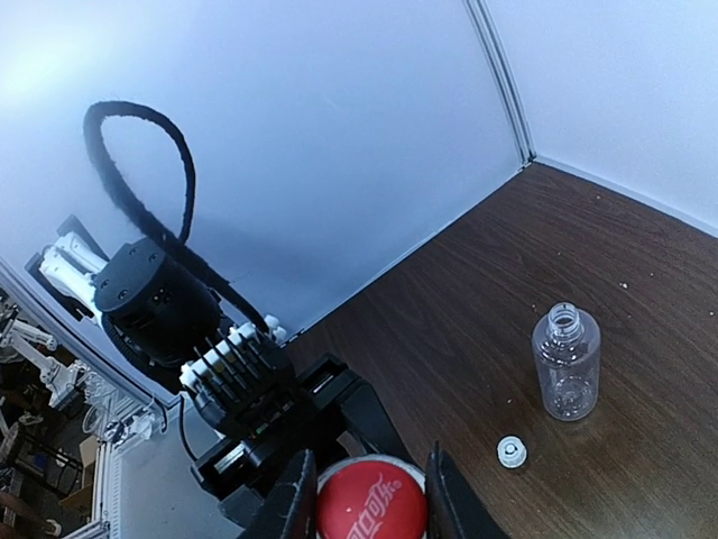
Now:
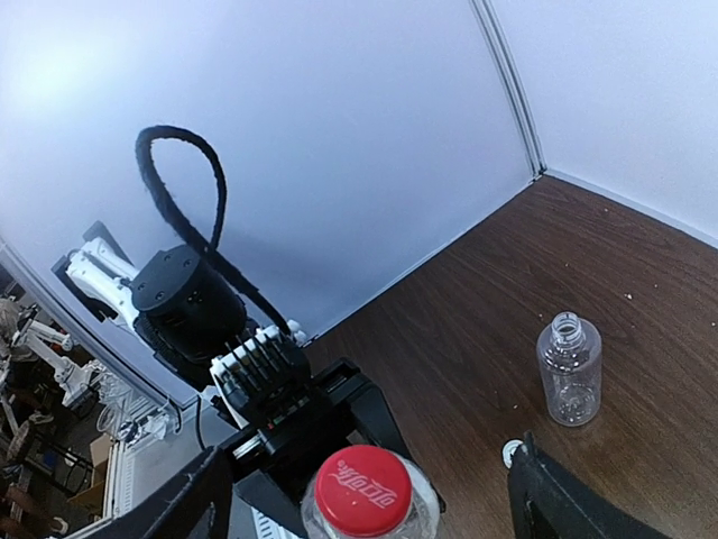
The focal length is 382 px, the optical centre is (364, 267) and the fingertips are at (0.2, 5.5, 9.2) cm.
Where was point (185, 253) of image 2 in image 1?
[150, 245]
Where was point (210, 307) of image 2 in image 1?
[179, 305]
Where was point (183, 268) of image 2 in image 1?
[148, 263]
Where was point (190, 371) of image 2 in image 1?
[162, 376]
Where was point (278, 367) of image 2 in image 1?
[258, 373]
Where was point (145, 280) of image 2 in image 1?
[108, 277]
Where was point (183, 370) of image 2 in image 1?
[154, 375]
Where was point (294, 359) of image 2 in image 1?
[275, 363]
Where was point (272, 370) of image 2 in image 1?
[250, 376]
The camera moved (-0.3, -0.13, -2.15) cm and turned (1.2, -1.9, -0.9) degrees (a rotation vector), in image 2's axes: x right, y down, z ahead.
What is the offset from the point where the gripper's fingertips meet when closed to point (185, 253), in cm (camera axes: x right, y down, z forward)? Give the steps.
Same point in image 1: (150, 245)
Lens distortion: too large to triangulate
Depth by eye ≈ 22.6 cm
Right of the camera ≈ -11.5 cm
Down from the camera ≈ -0.9 cm
Offset = (right, down, depth) - fingertips = (-11.5, -0.9, 22.6) - (0.2, 5.5, 9.2) = (-11.7, -6.4, 13.4) cm
Would closing now pinch that exact spot? no
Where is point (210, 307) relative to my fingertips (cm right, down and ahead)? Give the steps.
Same point in image 1: (179, 305)
Lens distortion: too large to triangulate
Depth by eye ≈ 21.4 cm
Right of the camera ≈ -9.2 cm
Down from the camera ≈ 2.4 cm
Offset = (right, down, depth) - fingertips = (-9.2, 2.4, 21.4) - (0.2, 5.5, 9.2) = (-9.4, -3.1, 12.2) cm
Would closing now pinch that exact spot? no
